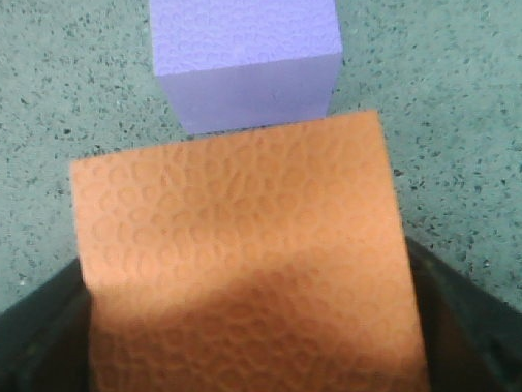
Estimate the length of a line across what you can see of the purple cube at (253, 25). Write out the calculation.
Physical size ≈ 6.0 cm
Endpoints: (152, 33), (336, 19)
Size in pixels = √((336 - 152)² + (33 - 19)²) = 185 px
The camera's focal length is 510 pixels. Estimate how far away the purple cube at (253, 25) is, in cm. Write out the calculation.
Depth = focal length × physical size / size in pixels = 510 × 6.0 / 185 = 16.5 cm
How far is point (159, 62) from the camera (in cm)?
16.3
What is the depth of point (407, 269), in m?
0.091
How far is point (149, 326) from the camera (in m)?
0.090
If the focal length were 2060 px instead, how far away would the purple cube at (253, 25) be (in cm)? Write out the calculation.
Depth = focal length × physical size / size in pixels = 2060 × 6.0 / 185 = 66.8 cm
